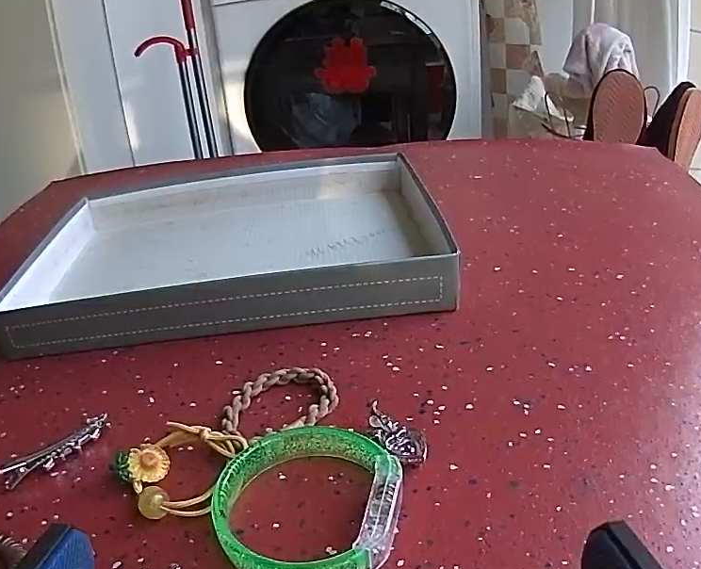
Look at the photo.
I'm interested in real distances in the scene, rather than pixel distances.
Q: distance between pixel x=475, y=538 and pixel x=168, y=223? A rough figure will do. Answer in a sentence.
The real-world distance between pixel x=475, y=538 and pixel x=168, y=223 is approximately 39 cm.

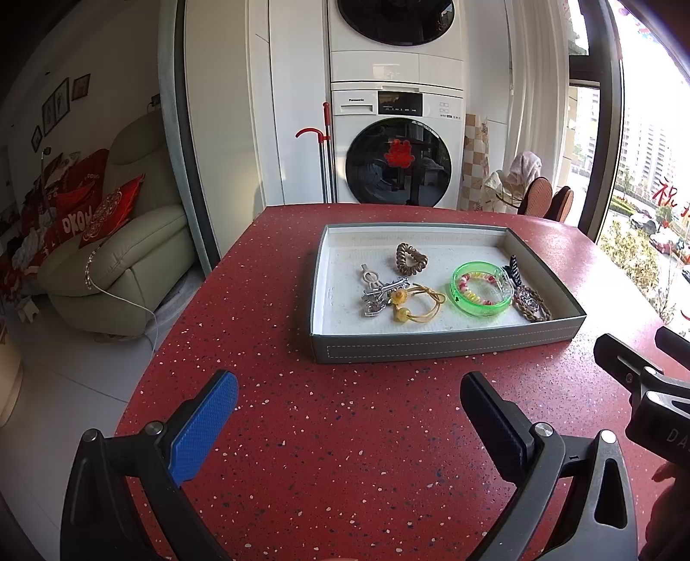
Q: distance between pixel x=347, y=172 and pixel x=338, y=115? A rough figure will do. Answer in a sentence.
The real-world distance between pixel x=347, y=172 and pixel x=338, y=115 is approximately 28 cm.

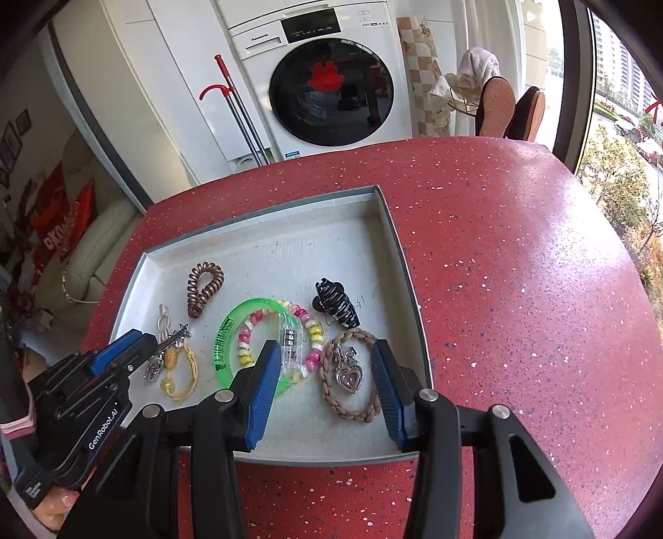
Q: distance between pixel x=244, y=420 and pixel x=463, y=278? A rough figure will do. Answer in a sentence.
The real-world distance between pixel x=244, y=420 and pixel x=463, y=278 is approximately 18 cm.

